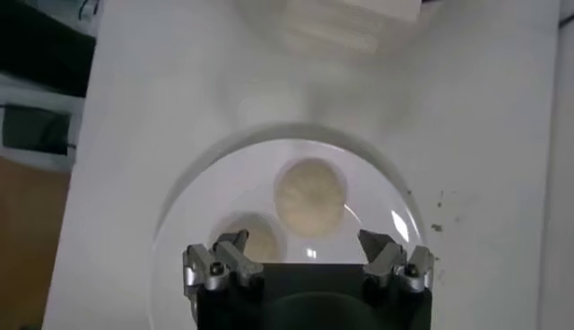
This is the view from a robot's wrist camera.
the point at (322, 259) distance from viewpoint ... 34 cm
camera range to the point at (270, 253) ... 32 cm
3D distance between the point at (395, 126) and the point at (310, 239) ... 17 cm
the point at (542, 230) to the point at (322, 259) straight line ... 28 cm
